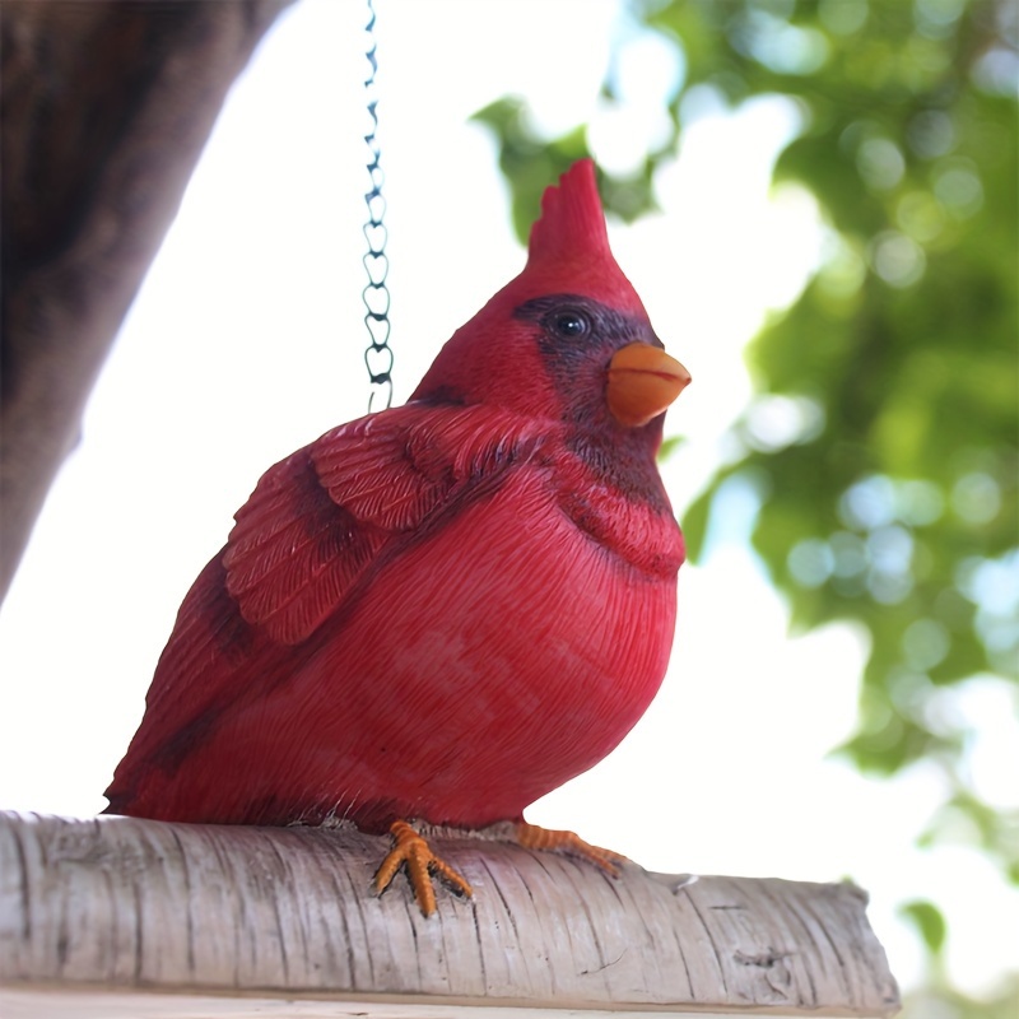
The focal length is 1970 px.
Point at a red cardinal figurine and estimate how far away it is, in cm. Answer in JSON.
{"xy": [442, 584], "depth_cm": 40.4}
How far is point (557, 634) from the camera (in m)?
0.404
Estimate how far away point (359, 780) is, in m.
0.411
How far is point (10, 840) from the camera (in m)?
0.375
